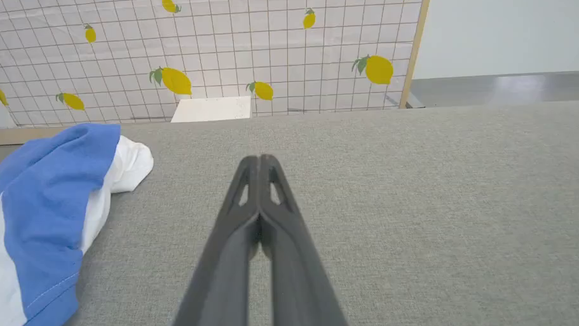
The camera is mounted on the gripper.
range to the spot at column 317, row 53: 88.2 centimeters
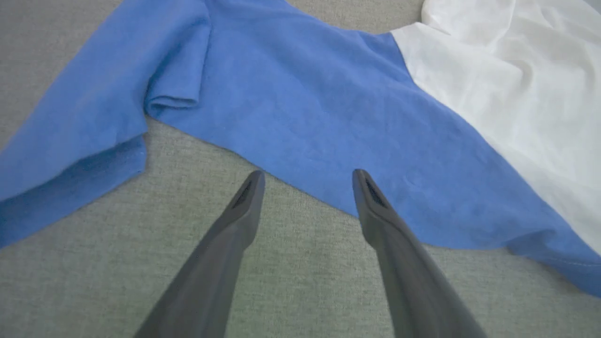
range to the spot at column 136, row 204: 13.4 centimeters
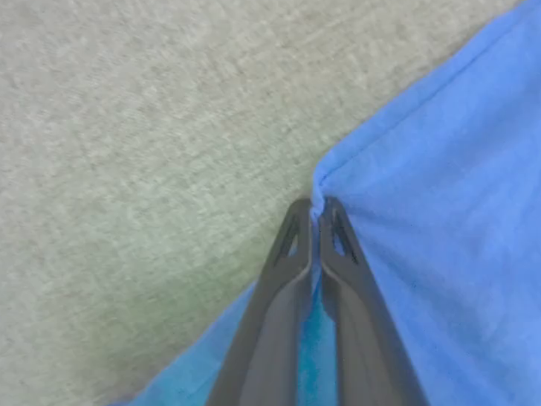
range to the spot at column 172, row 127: 10.8 centimeters
